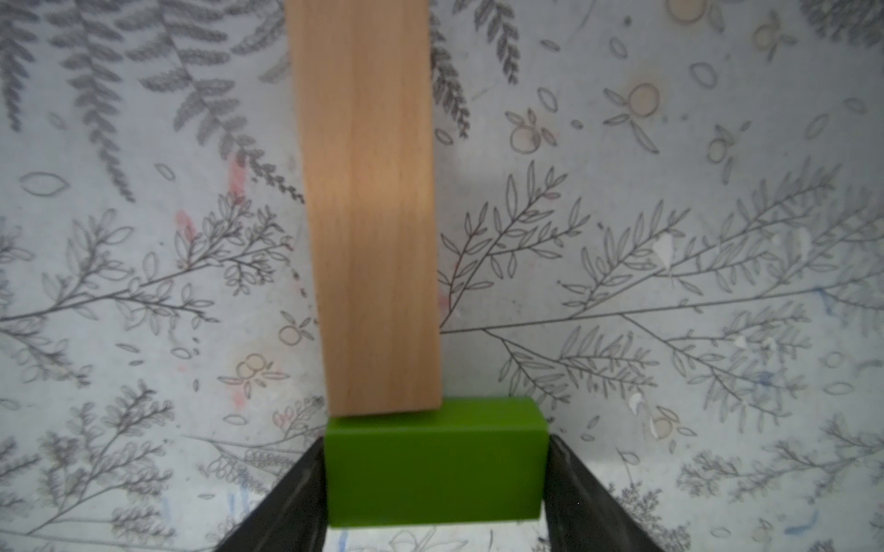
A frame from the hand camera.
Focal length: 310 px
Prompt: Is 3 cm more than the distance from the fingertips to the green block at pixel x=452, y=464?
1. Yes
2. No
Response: 1.

